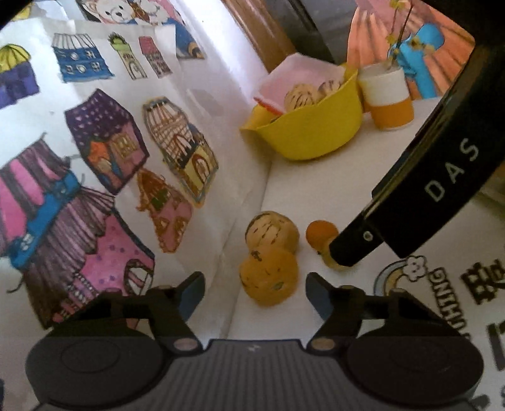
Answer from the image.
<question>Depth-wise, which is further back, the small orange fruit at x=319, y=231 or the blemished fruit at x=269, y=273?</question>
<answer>small orange fruit</answer>
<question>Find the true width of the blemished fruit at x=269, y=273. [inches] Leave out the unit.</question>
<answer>1.7</answer>
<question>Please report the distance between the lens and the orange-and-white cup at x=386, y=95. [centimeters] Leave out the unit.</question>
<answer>27.5</answer>
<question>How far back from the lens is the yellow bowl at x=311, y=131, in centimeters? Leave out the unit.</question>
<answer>29.9</answer>
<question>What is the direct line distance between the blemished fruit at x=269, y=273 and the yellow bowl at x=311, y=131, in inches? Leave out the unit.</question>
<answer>8.6</answer>
